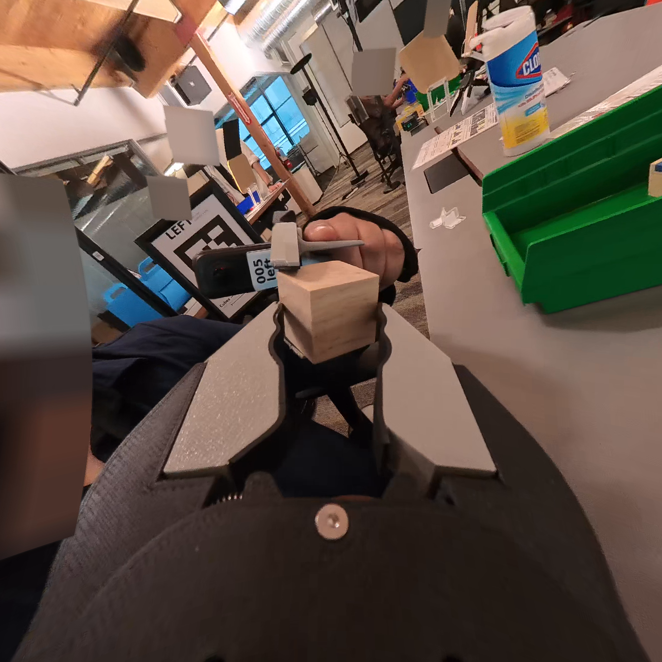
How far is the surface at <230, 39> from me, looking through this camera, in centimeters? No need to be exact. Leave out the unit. 431
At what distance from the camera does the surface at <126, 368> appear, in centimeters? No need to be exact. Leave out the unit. 33
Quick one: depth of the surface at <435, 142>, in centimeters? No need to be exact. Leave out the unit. 108
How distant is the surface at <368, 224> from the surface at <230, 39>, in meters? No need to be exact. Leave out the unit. 6.23
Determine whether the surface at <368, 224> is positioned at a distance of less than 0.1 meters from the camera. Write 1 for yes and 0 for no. 0
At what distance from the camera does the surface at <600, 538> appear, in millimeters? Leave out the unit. 176
